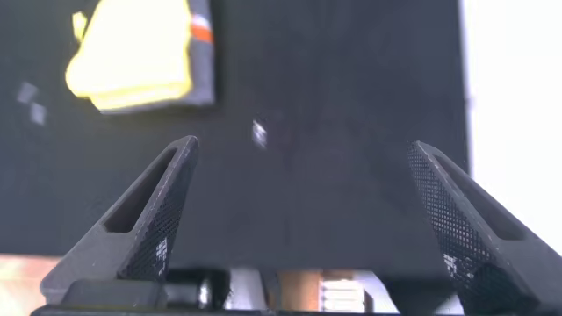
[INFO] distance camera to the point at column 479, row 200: 9.0 cm
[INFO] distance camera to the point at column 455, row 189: 9.4 cm
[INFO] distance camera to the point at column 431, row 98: 40.3 cm
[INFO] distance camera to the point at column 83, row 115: 39.7 cm
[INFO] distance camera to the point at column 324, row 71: 40.8 cm
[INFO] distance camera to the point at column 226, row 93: 40.2 cm
